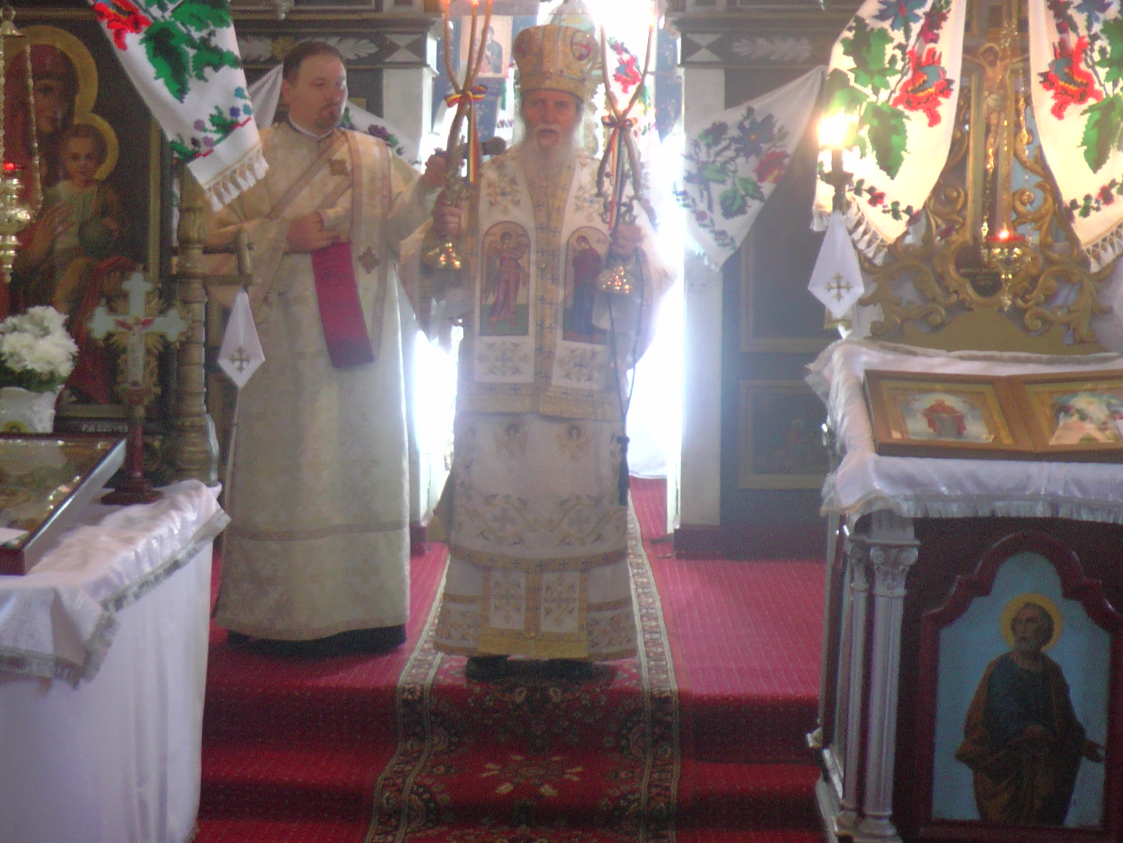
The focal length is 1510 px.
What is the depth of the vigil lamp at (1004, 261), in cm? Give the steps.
Opposite edges: (985, 236), (1010, 306)
Actual size ≈ 18.8 cm
Size in the image = sqrt((1010 - 985)^2 + (306 - 236)^2) = 74 px
Distance from the camera = focal length * actual size / size in the image = 1510 * 18.8 / 74 = 383.6 cm
